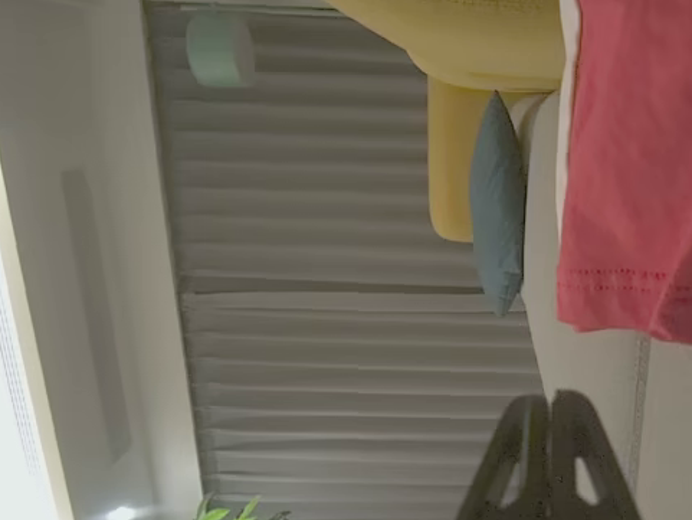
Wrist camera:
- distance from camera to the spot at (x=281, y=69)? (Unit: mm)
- 3969 mm.
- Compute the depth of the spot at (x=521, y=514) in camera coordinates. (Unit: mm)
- 75 mm.
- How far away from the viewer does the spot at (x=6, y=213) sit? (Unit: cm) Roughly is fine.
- 331 cm.
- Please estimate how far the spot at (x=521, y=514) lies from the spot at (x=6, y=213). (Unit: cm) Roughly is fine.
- 351 cm.
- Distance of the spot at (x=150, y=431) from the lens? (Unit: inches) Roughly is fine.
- 177 in.
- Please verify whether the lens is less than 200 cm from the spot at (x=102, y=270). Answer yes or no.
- No.
